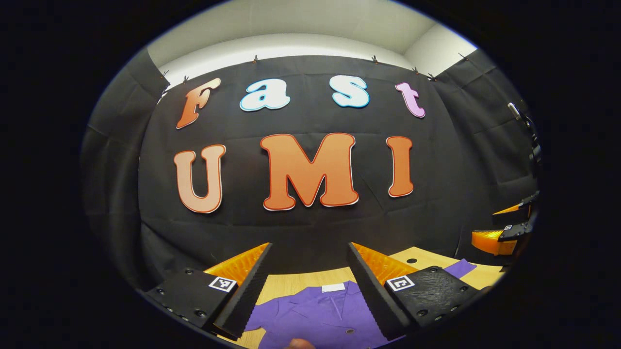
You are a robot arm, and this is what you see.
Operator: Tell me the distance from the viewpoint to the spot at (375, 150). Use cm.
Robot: Its depth is about 64.9cm.
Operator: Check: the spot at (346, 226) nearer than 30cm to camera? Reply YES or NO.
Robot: NO
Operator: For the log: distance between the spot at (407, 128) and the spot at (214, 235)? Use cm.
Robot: 115.1cm or so.
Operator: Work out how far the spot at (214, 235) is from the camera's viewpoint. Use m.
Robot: 0.587m or so.
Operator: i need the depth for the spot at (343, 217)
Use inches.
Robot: I'd estimate 25.0in.
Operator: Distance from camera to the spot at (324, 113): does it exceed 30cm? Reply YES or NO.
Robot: YES
